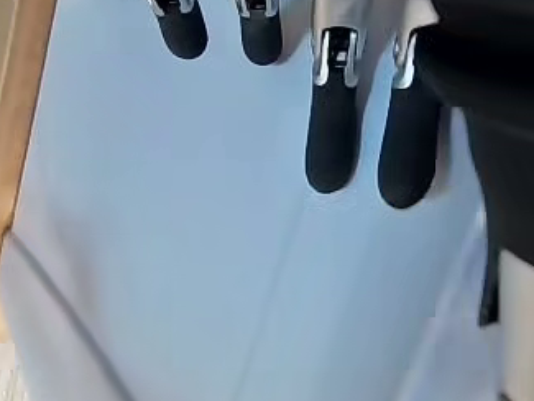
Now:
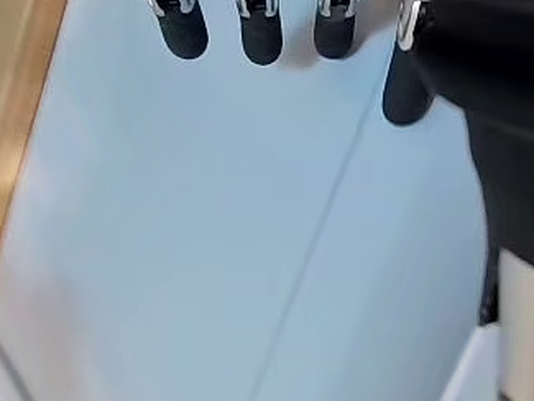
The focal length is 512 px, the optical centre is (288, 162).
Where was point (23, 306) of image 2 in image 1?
[48, 228]
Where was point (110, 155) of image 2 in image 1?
[126, 56]
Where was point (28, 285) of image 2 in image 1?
[52, 206]
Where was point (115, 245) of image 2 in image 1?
[135, 147]
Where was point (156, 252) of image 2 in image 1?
[176, 145]
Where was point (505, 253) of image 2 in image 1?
on the gripper
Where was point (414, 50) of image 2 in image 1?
on the gripper
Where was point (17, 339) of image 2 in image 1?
[43, 262]
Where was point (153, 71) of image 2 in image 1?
out of view
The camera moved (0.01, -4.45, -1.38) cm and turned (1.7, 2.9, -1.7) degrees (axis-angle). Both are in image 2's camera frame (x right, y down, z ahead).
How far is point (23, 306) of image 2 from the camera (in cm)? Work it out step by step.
Same point in image 1: (48, 228)
Lens distortion: small
Corrected for the turn = (48, 228) rotated by (-1.7, -2.9, 1.7) degrees = (12, 238)
Parallax in y = 238 − 306 = -68 px
Pixels from centre = 238 − 162 = 76 px
Depth = (focal length × move down − pixels from centre × move ahead) / parallax = (512 × (-4.45) − 76 × (-1.38)) / (-68) = (-2278.4 − (-104.88)) / (-68) = -2173.52 / (-68) = 32.0 cm
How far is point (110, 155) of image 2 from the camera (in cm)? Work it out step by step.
Same point in image 1: (126, 56)
Lens distortion: small
Corrected for the turn = (126, 56) rotated by (-1.7, -2.9, 1.7) degrees = (101, 65)
Parallax in y = 65 − 155 = -90 px
Pixels from centre = 65 − 162 = -97 px
Depth = (focal length × move down − pixels from centre × move ahead) / parallax = (512 × (-4.45) − (-97) × (-1.38)) / (-90) = (-2278.4 − 133.86) / (-90) = -2412.26 / (-90) = 26.8 cm
